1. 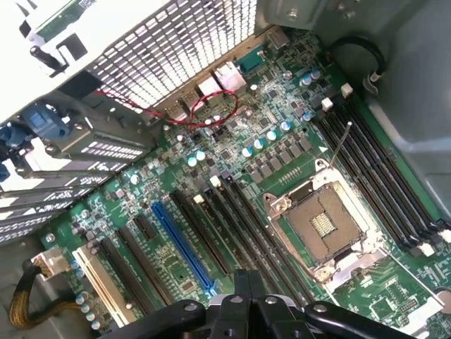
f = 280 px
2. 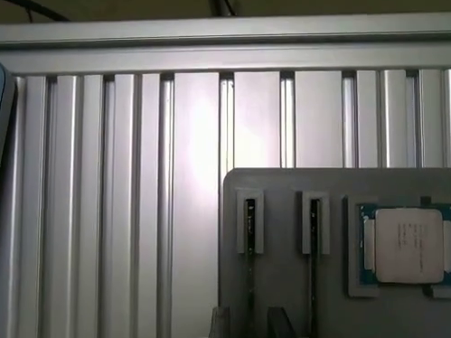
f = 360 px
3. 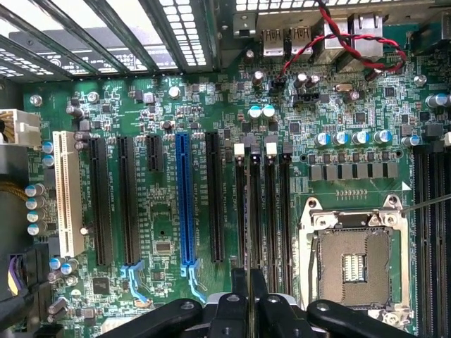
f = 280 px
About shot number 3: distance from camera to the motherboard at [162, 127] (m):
0.196
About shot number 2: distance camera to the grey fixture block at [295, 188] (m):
0.218
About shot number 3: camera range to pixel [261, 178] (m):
0.194
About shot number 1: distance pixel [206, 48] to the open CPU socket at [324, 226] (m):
0.179
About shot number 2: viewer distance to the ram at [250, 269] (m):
0.211
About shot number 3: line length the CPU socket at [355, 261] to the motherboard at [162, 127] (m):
0.167
